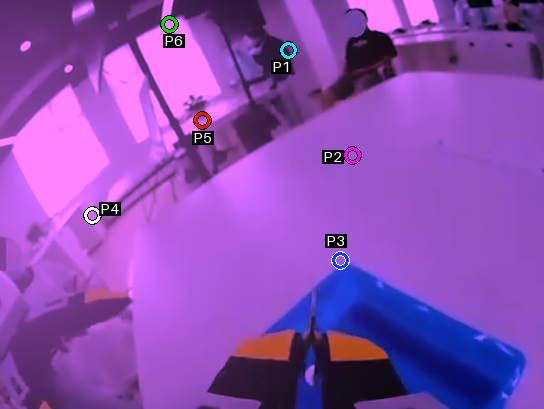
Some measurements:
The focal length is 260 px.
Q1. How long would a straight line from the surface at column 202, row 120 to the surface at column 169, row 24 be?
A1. The real-world distance between the surface at column 202, row 120 and the surface at column 169, row 24 is approximately 2.4 metres.

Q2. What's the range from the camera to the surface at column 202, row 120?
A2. The z-distance from the camera to the surface at column 202, row 120 is 2.5 metres.

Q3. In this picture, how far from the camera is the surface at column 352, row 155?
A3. The camera sees the surface at column 352, row 155 at a depth of 0.5 metres.

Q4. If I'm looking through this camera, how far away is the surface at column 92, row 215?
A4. From the viewpoint of this photo, the surface at column 92, row 215 is 3.5 metres away.

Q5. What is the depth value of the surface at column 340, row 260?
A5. In camera coordinates, the surface at column 340, row 260 has a depth of 0.3 metres.

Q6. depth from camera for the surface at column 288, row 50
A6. Looking through the camera, the surface at column 288, row 50 is about 2.2 metres away.

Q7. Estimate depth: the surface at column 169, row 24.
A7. From the viewpoint of this photo, the surface at column 169, row 24 is 3.2 metres away.

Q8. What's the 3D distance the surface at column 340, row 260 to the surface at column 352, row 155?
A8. The straight-line distance between the surface at column 340, row 260 and the surface at column 352, row 155 is 0.3 metres.

